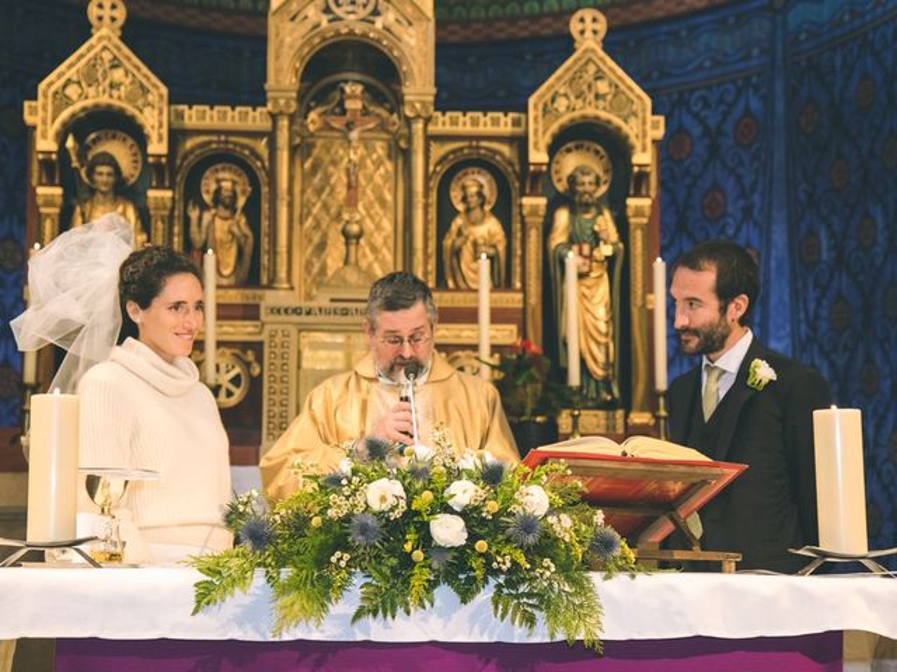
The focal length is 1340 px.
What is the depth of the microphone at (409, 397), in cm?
371.5
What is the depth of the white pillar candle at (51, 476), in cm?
255.3
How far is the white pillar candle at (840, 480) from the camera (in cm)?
275.0
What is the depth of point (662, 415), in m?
5.711
